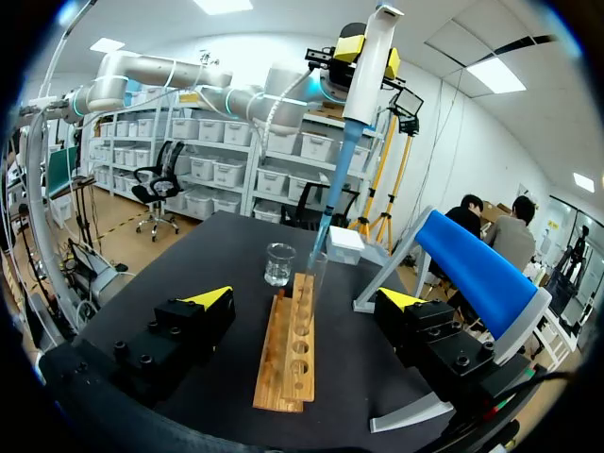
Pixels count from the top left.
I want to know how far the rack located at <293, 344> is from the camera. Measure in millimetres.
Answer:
219 mm.
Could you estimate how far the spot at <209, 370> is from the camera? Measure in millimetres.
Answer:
Somewhere near 210 mm.
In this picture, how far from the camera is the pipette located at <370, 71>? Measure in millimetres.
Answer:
I'd estimate 120 mm.
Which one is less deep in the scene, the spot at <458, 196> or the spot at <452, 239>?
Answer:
Should be the spot at <452, 239>.
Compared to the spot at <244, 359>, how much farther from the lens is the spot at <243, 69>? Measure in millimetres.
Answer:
Estimated 1665 mm.
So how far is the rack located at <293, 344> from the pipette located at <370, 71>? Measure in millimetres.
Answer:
My estimate is 303 mm.
